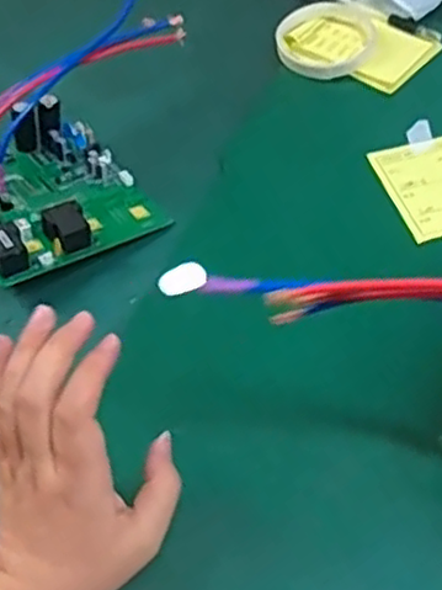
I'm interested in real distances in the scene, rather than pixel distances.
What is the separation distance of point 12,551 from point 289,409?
0.185m

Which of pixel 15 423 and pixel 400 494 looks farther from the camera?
pixel 400 494

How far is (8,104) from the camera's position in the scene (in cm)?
60.0

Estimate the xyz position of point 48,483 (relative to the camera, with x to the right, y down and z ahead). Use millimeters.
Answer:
(-83, 92, 382)

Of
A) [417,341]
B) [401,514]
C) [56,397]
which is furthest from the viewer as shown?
[417,341]

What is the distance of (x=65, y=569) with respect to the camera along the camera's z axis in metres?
0.388

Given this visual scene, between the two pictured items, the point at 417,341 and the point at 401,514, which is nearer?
the point at 401,514

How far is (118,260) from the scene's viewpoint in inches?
23.04

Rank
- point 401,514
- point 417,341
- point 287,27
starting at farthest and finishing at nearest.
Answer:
point 287,27 → point 417,341 → point 401,514

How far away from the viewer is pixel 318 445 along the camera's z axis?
474 millimetres

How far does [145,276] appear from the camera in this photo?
1.888ft

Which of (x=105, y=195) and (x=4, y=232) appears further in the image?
(x=105, y=195)

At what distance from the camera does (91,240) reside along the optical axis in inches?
23.07

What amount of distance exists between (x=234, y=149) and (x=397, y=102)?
0.495 ft

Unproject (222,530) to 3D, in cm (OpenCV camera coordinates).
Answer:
(0.1, 13.8, 45.3)

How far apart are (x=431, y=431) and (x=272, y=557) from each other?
0.125 m

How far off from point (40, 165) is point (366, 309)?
0.290 meters

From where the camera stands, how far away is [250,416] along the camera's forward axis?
1.622 feet

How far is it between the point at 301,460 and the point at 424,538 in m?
0.086

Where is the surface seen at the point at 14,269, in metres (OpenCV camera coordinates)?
(-0.139, -0.017, 0.543)

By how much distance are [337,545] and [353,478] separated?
1.57 inches

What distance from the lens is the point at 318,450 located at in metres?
0.472

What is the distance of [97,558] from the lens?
1.284ft
